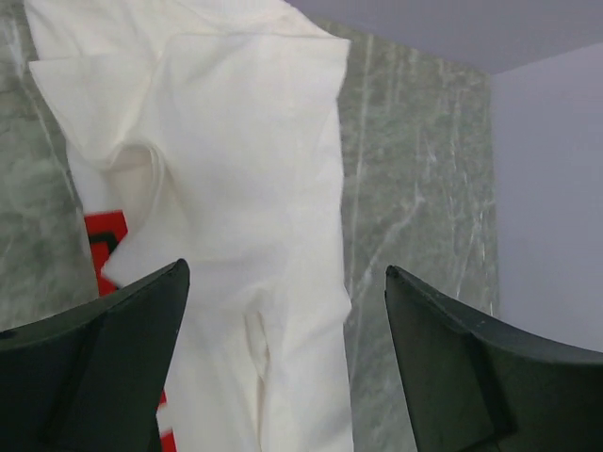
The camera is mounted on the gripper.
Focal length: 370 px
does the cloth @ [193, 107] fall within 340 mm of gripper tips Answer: yes
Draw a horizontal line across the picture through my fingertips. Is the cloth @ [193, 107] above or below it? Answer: above
